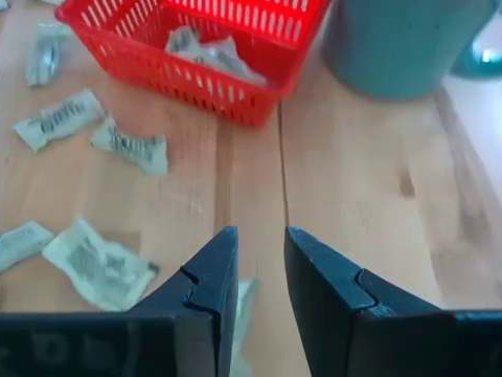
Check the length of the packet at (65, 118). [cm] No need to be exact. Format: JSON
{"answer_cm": 5}

